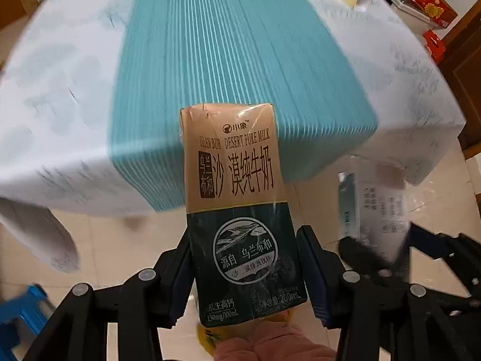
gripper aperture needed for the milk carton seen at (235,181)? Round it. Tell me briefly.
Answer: Roughly 0.04 m.
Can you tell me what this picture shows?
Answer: A black gripper holds a tan and dark green carton of desert pure milk in front of a table covered with a pale cloth and a teal striped runner, with part of another gripper holding a carton at the right.
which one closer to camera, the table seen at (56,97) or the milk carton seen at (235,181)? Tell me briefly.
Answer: The milk carton, I think.
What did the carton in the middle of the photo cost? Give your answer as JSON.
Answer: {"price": null, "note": "The photo doesn't show what it cost, so I can't tell."}
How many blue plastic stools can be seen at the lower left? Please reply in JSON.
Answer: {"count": 1}
